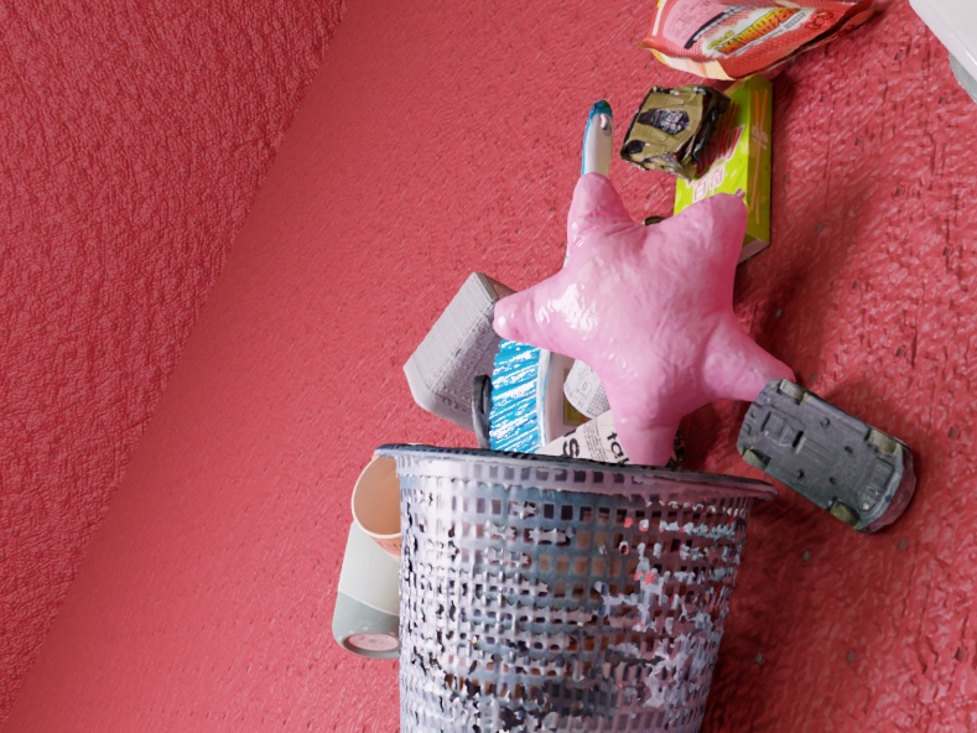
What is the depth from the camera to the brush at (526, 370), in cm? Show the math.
Opposite edges: (598, 100), (609, 462)
Physical size across the line of sight ≈ 28.9 cm
Size in pixels = √((609 − 598)² + (462 − 100)²) = 362 px
Focal length ≈ 1140 px
Depth = focal length × physical size ÷ size in pixels = 1140 × 28.9 ÷ 362 = 91.0 cm
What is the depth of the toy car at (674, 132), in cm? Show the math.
Opposite edges: (693, 84), (655, 170)
Physical size across the line of sight ≈ 7.3 cm
Size in pixels = √((693 − 655)² + (170 − 84)²) = 94 px
Depth = focal length × physical size ÷ size in pixels = 1140 × 7.3 ÷ 94 = 88.5 cm
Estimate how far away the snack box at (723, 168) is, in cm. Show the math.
Opposite edges: (742, 79), (739, 262)
Physical size across the line of sight ≈ 13.6 cm
Size in pixels = √((742 − 739)² + (262 − 79)²) = 183 px
Depth = focal length × physical size ÷ size in pixels = 1140 × 13.6 ÷ 183 = 84.7 cm
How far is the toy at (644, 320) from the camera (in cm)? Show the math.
Opposite edges: (581, 176), (792, 379)
Physical size across the line of sight ≈ 18.5 cm
Size in pixels = √((792 − 581)² + (379 − 176)²) = 293 px
Depth = focal length × physical size ÷ size in pixels = 1140 × 18.5 ÷ 293 = 72.0 cm
